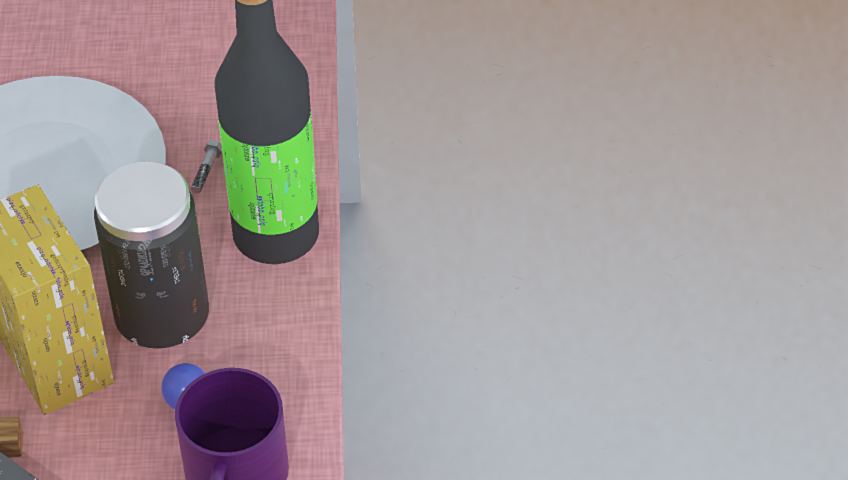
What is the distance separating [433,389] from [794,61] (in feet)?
2.598

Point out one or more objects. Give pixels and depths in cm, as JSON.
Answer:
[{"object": "bolt", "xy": [206, 164], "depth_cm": 181.4}]

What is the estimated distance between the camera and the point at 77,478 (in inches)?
63.55

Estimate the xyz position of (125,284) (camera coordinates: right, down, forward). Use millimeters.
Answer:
(-240, 36, 1631)

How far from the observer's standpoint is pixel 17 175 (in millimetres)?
1818

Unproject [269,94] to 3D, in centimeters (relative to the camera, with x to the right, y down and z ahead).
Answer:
(-12.2, -11.5, 160.6)

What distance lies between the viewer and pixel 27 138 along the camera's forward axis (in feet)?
6.061

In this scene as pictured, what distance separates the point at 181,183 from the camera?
1.610 meters

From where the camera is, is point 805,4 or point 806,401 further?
point 805,4

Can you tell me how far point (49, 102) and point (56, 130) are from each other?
0.031 metres

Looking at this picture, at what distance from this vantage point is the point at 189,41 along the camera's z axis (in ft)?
6.342

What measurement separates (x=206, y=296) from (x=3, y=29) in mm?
415

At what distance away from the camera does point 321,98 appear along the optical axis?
1.883 m

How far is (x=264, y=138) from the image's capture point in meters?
1.633

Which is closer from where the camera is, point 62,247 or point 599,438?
point 62,247

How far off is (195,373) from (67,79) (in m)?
0.384

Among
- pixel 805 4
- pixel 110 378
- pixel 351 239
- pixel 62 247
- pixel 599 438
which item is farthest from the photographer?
pixel 805 4

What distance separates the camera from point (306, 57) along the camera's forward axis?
1.918 metres
